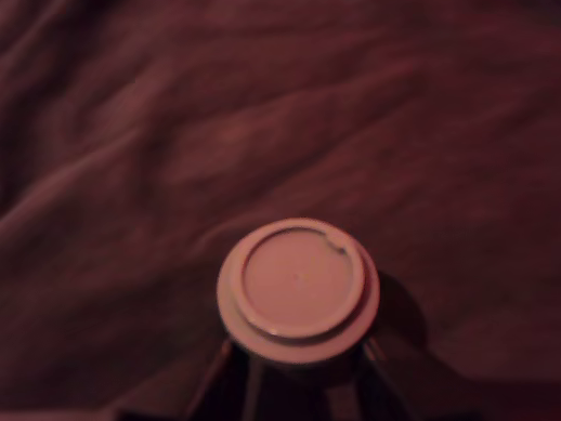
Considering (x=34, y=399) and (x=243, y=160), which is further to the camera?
(x=243, y=160)

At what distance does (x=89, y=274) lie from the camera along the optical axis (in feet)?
0.480

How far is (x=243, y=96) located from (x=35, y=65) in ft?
0.272

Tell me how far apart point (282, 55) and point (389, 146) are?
7.0 centimetres

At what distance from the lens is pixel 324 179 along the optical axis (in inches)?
7.25

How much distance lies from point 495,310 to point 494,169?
0.064 metres

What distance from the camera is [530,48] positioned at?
25.3 centimetres

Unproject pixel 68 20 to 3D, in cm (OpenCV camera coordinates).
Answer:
(-9.1, -8.2, 21.0)

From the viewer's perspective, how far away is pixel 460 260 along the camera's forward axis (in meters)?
0.169

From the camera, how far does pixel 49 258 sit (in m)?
0.147

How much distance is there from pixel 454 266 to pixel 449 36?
0.140m

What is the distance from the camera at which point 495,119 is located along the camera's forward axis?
217 mm

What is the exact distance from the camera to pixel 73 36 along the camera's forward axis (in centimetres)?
20.8

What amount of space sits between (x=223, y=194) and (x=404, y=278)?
0.069 m

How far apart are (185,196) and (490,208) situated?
113 millimetres

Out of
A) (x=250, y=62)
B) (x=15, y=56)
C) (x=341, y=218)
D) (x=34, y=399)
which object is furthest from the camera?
(x=250, y=62)

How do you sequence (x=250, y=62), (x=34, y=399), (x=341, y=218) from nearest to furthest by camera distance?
(x=34, y=399), (x=341, y=218), (x=250, y=62)

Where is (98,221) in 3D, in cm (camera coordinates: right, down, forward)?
(-5.9, 0.4, 15.8)

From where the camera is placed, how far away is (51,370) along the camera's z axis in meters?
0.128

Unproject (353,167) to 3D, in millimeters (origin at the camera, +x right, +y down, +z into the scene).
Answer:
(28, -17, 189)

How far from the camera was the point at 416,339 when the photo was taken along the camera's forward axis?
0.493ft

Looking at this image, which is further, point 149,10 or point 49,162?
point 149,10

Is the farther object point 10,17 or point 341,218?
point 10,17
